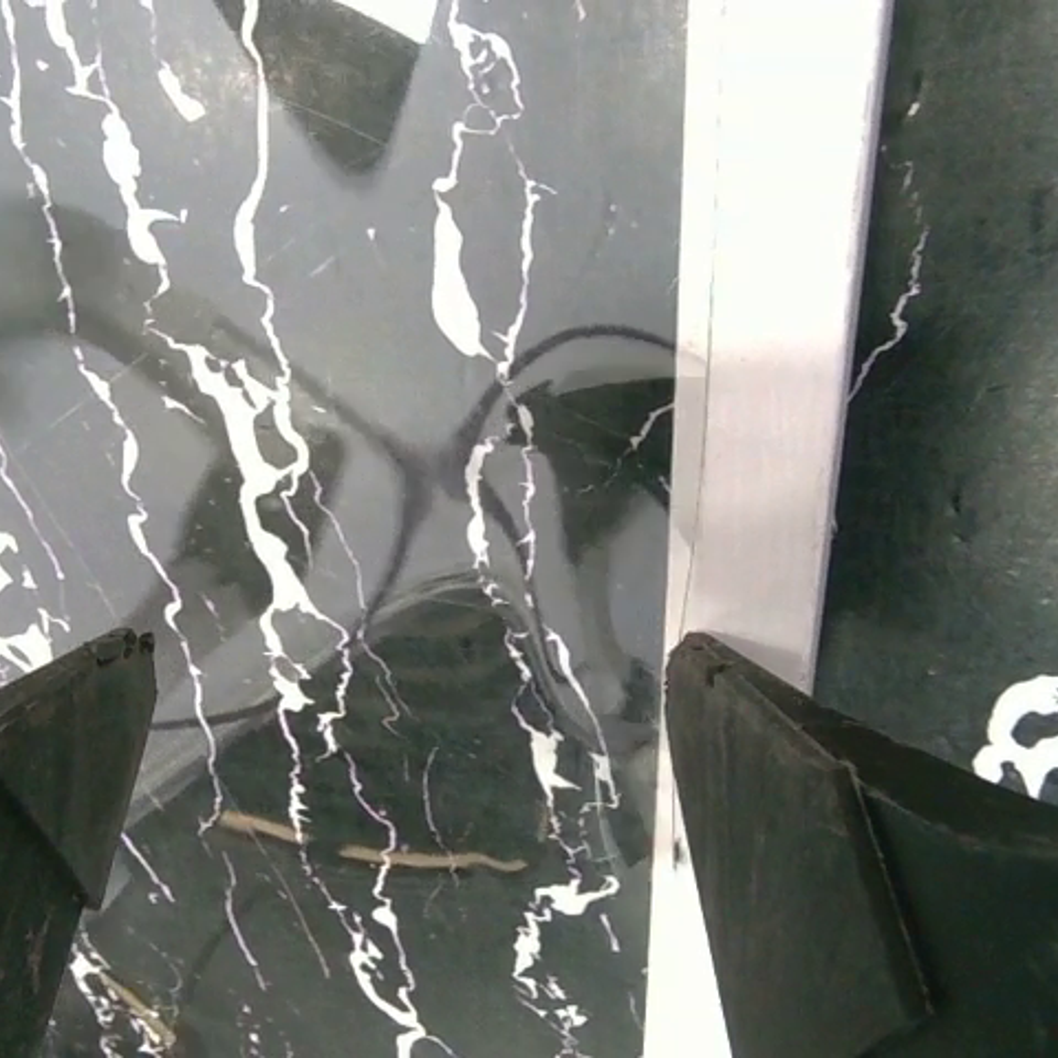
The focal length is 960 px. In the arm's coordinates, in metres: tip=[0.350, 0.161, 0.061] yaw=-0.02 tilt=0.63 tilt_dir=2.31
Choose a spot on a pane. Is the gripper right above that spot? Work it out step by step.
Pane: pixel (155, 307)
Spot straight below the gripper: (513, 540)
Error right in the picture ≈ -0.081 m
Error up in the picture ≈ 0.038 m
Picture right, in the arm's axes = (cos(yaw), sin(yaw)) = (cos(-0.02), sin(-0.02)) = (1.000, -0.020)
Picture up, in the arm's axes = (-sin(yaw), cos(yaw)) = (0.020, 1.000)
Move = error right · picture right + error up · picture up = -0.081 · (1.000, -0.020) + 0.038 · (0.020, 1.000) = (-0.080, 0.040) m
New position = tip + move = (0.350, 0.161) + (-0.080, 0.040) = (0.270, 0.201) m
Length of the move = √((-0.080)² + 0.040²) = 0.089 m
Lined up (within 0.02 m)? 0.089 ≥ 0.02, so no
